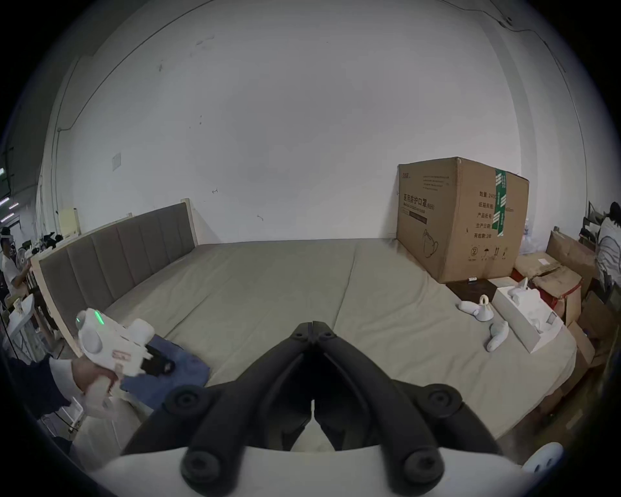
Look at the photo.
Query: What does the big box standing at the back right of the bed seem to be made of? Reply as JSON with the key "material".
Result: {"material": "cardboard"}
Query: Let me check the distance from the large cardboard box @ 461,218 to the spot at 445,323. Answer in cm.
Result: The distance from the large cardboard box @ 461,218 to the spot at 445,323 is 38.4 centimetres.
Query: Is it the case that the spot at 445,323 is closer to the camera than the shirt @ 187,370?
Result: nope
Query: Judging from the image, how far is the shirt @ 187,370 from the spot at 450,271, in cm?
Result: The straight-line distance between the shirt @ 187,370 and the spot at 450,271 is 93.0 centimetres.
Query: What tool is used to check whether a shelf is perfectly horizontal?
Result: A spirit level
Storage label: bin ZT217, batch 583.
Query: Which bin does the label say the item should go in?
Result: ZT217
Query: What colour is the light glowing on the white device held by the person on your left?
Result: Green
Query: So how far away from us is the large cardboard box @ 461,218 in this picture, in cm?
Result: From where the picture was taken, the large cardboard box @ 461,218 is about 52.6 centimetres away.
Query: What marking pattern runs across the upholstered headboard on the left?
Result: Vertical seams dividing it into panels
